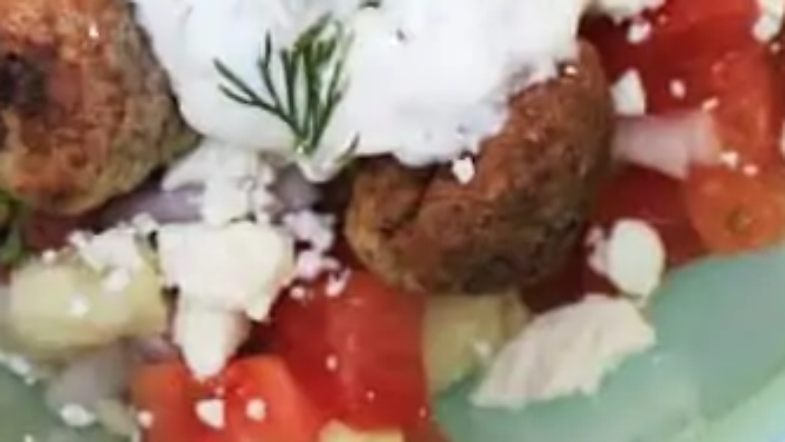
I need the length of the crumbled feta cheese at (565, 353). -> 24 mm.
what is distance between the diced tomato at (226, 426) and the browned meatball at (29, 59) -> 52 mm.
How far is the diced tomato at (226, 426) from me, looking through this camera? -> 461 mm.
